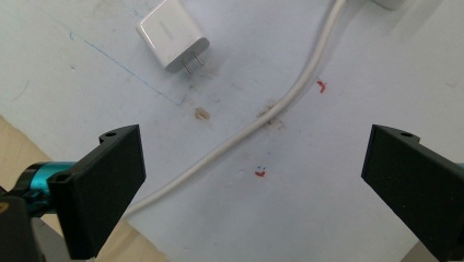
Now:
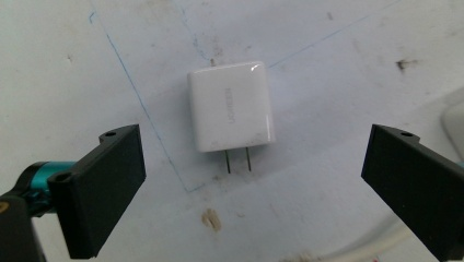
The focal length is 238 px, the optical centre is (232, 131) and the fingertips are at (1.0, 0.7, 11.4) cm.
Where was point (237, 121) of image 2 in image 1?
[175, 36]
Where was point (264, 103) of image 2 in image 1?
[184, 16]
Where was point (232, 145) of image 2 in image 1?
[179, 52]
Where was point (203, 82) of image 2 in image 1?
[146, 28]
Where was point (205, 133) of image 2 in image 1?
[161, 55]
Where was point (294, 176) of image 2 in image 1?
[237, 57]
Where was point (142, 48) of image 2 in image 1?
[108, 36]
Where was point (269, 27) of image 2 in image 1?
out of view
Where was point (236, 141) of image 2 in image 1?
[180, 48]
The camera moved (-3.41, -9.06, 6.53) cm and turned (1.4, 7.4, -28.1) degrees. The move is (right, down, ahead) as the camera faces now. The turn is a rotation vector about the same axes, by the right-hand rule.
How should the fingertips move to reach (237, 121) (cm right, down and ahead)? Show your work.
Same point in image 1: (175, 36)
Lens distortion: small
Corrected for the turn = (175, 36) rotated by (-1.4, -7.4, 28.1) degrees = (195, 17)
Disparity in y = 17 - 121 = -104 px
Pixels from centre = 17 - 131 = -114 px
Depth = (focal length * move down - pixels from centre * move ahead) / disparity = (238 * (-9.06) - (-114) * 6.53) / (-104) = (-2156.28 - (-744.42)) / (-104) = -1411.86 / (-104) = 13.6 cm
Right of the camera = (x - centre x) * depth / focal length = (237 - 232) * 13.6 / 238 = 0.3 cm
Down from the camera = (y - centre y) * depth / focal length = (121 - 131) * 13.6 / 238 = -0.6 cm
From the fingertips = (right, down, depth) - fingertips = (0.3, -0.6, 13.6) - (1.0, 0.7, 11.4) = (-0.7, -1.3, 2.2) cm
Would the fingertips close on that exact spot? no
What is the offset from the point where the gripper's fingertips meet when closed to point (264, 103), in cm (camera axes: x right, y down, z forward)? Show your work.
Same point in image 1: (184, 16)
Lens distortion: small
Corrected for the turn = (184, 16) rotated by (-1.4, -7.4, 28.1) degrees = (213, 4)
Disparity in y = 4 - 103 = -99 px
Pixels from centre = 4 - 131 = -127 px
Depth = (focal length * move down - pixels from centre * move ahead) / disparity = (238 * (-9.06) - (-127) * 6.53) / (-99) = (-2156.28 - (-829.31)) / (-99) = -1326.97 / (-99) = 13.4 cm
Right of the camera = (x - centre x) * depth / focal length = (264 - 232) * 13.4 / 238 = 1.8 cm
Down from the camera = (y - centre y) * depth / focal length = (103 - 131) * 13.4 / 238 = -1.6 cm
From the fingertips = (right, down, depth) - fingertips = (1.8, -1.6, 13.4) - (1.0, 0.7, 11.4) = (0.8, -2.3, 2.0) cm
Would the fingertips close on that exact spot? no
